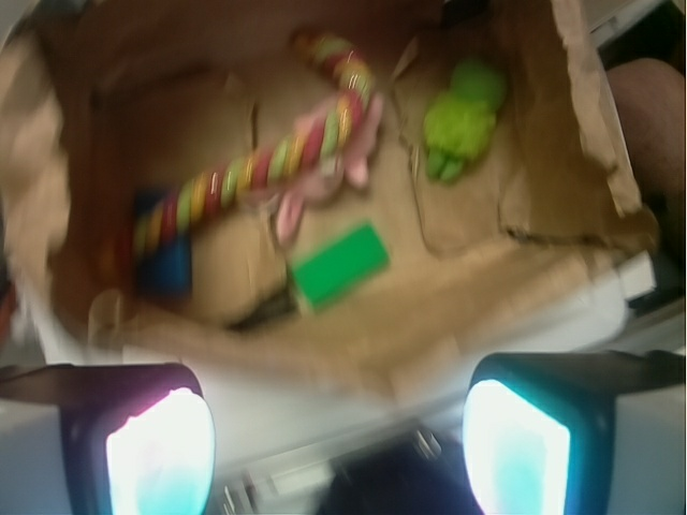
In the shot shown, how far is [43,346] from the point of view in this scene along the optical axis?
0.748 feet

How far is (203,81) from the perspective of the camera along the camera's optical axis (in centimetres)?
23.3

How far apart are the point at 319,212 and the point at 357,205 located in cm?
2.7

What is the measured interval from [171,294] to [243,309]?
4.6 cm

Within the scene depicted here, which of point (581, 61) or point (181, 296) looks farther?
point (181, 296)

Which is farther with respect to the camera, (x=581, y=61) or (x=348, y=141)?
(x=348, y=141)

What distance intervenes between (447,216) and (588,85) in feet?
0.377

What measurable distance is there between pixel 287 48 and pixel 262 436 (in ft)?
0.859

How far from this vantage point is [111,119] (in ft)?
0.732

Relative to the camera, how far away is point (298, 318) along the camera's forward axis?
0.232 m

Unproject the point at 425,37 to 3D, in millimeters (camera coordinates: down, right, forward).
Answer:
(-158, 70, 240)

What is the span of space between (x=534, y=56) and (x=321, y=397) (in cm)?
24.2

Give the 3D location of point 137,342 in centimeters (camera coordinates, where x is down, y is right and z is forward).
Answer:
(3.5, -8.2, 15.2)

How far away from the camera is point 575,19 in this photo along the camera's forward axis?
0.141 meters

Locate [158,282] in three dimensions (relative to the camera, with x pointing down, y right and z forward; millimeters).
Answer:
(13, -105, 219)

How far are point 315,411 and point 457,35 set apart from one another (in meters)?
0.277

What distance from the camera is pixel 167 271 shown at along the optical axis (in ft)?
0.719

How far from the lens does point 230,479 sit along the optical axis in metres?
0.227

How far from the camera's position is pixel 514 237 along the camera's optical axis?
23.1 centimetres

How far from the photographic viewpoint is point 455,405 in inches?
9.34
